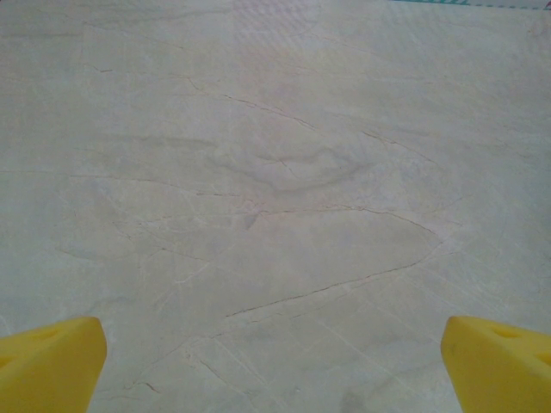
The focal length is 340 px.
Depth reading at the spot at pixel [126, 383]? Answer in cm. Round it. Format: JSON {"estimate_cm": 13}
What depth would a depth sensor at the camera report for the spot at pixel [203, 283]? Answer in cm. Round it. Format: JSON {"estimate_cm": 16}
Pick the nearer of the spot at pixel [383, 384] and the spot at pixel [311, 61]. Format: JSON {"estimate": "spot at pixel [383, 384]"}
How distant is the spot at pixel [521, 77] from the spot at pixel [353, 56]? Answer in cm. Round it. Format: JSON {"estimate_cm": 14}
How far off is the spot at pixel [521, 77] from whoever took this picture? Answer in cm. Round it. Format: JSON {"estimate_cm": 27}
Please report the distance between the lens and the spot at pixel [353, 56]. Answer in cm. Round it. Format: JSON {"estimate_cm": 28}
